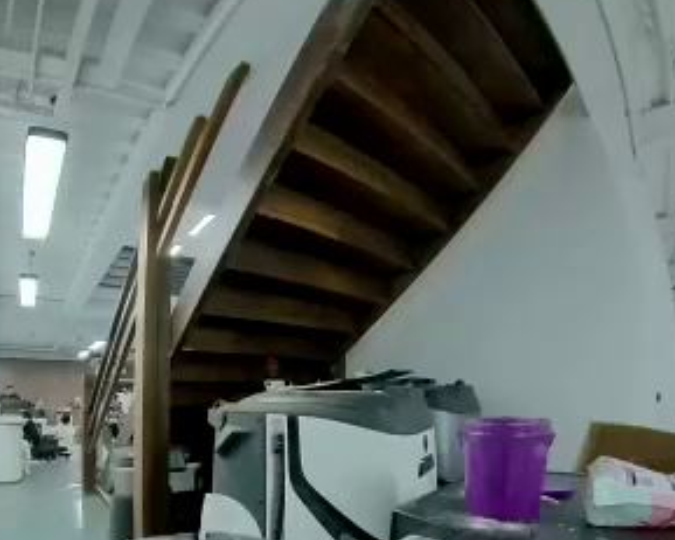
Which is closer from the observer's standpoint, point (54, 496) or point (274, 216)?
point (274, 216)

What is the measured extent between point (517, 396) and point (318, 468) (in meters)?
1.270

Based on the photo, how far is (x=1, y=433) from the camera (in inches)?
91.95

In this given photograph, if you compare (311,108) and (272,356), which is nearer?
(311,108)

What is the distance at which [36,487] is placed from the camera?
2.196 m

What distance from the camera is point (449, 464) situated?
1381 millimetres

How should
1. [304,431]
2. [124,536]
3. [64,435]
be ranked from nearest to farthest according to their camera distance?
[304,431] < [124,536] < [64,435]

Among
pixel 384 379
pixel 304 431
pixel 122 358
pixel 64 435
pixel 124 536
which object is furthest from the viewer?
pixel 64 435

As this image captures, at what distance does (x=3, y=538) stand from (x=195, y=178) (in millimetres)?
2668

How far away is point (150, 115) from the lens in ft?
5.725

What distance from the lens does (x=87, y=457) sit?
247.1 cm

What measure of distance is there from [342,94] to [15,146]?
1903mm

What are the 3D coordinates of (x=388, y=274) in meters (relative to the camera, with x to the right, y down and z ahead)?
(0.308, 0.025, 2.254)

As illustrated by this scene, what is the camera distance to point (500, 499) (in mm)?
546

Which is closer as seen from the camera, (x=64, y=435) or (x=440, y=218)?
(x=440, y=218)

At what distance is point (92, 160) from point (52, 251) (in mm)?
1545

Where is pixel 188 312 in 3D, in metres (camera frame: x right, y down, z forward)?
(-0.687, 0.179, 1.551)

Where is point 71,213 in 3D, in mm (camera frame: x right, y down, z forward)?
(-2050, -577, 2346)

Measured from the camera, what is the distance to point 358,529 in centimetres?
76.0

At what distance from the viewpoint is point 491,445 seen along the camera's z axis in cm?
57.7

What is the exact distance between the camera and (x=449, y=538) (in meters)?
0.506

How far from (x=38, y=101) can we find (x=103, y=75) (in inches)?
22.77

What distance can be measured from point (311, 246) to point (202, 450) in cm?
139.1
